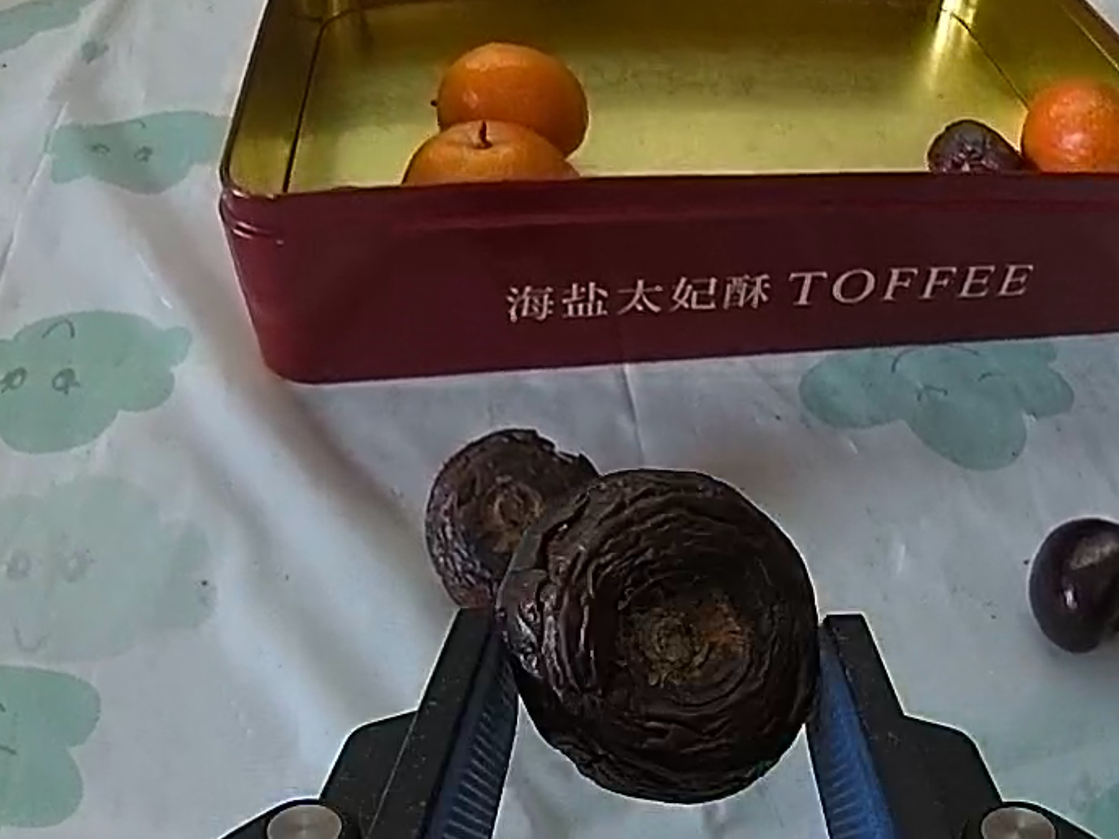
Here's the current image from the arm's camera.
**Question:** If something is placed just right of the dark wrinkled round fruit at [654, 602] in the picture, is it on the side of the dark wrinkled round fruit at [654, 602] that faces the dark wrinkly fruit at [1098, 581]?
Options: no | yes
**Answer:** yes

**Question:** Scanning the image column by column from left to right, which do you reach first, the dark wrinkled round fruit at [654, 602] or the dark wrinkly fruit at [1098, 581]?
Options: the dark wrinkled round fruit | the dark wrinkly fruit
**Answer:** the dark wrinkled round fruit

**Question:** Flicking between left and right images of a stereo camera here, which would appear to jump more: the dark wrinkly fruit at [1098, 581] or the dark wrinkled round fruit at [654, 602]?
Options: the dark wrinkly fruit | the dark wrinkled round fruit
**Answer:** the dark wrinkled round fruit

